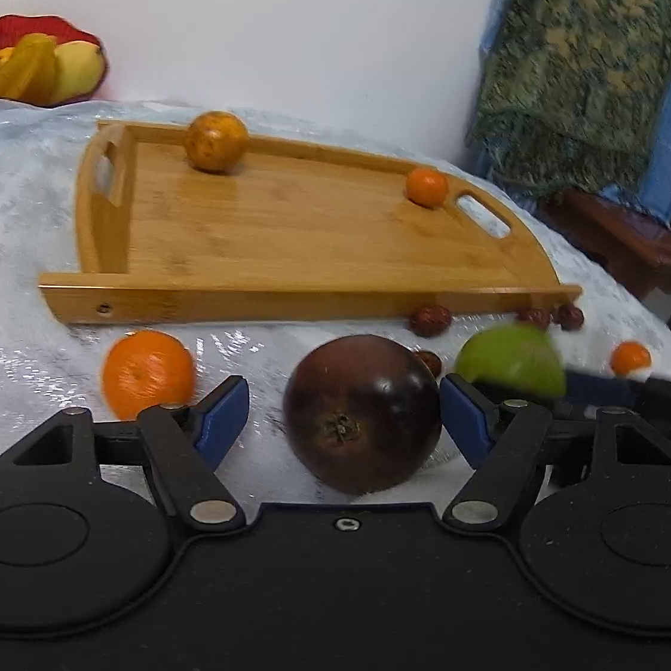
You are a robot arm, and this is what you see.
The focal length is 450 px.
**Question:** If the orange at (147, 373) is struck on the side facing away from the dark purple round fruit at (361, 412), which way does it get knocked from the camera's view, left or right? Format: JSON
**Answer:** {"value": "right"}

**Question:** Would a robot be mistaken if it reported that the orange at (147, 373) appears right of the dark purple round fruit at (361, 412) in the camera image? Format: JSON
**Answer:** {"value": "yes"}

